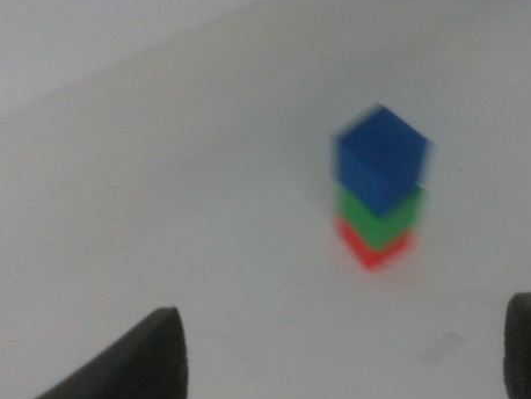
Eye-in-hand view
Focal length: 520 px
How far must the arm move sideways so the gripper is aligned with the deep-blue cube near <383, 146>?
right 1.2 inches

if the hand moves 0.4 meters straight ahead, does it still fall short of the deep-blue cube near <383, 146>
no

